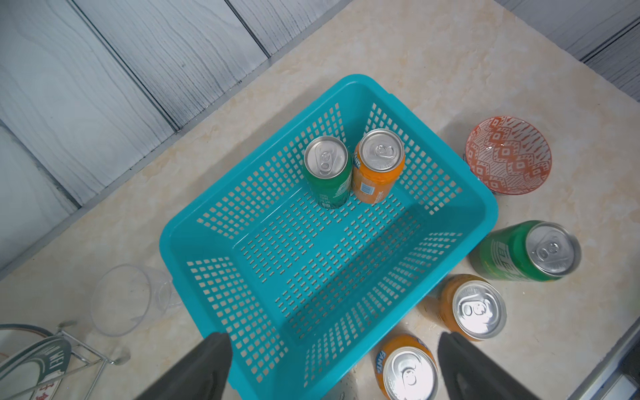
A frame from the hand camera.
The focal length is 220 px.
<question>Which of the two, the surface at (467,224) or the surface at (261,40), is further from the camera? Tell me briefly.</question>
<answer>The surface at (261,40) sits farther back.</answer>
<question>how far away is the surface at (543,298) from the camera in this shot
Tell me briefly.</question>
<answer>The depth is 325 millimeters.</answer>
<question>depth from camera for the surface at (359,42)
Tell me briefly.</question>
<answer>The depth is 441 millimeters.</answer>
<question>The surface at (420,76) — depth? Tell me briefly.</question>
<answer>It's 415 millimeters away.</answer>
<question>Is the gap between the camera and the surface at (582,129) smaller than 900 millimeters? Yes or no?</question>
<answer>yes</answer>
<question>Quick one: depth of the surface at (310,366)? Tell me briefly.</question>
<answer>Depth: 267 millimeters.</answer>
